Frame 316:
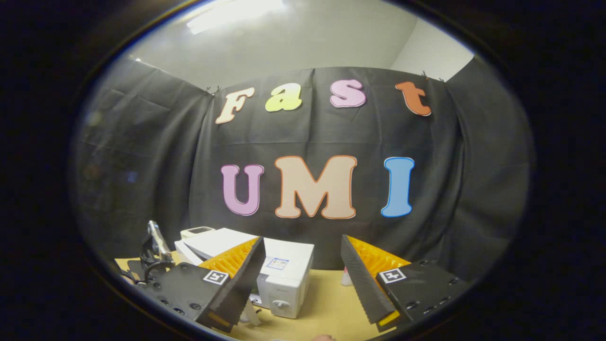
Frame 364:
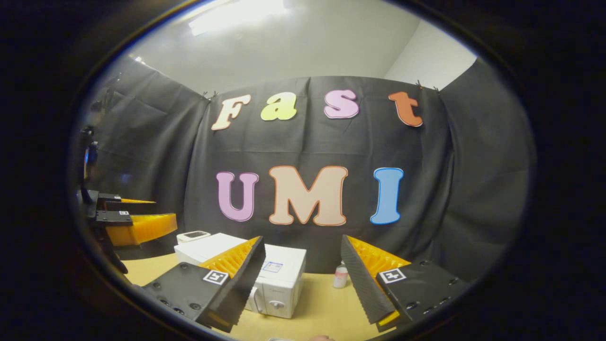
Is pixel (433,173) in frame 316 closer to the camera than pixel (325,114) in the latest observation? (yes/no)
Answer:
yes
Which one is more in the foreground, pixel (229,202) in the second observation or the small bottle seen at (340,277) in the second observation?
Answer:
the small bottle seen at (340,277) in the second observation
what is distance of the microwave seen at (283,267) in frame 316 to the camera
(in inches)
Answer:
about 12.8 inches
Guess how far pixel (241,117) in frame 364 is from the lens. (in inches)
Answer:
about 33.2 inches
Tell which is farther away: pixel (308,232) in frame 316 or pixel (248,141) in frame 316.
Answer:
pixel (248,141) in frame 316
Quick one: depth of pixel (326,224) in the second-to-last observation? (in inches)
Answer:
about 24.7 inches
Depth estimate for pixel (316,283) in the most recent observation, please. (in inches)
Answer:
about 21.0 inches
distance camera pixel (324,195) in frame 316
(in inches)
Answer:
about 25.2 inches
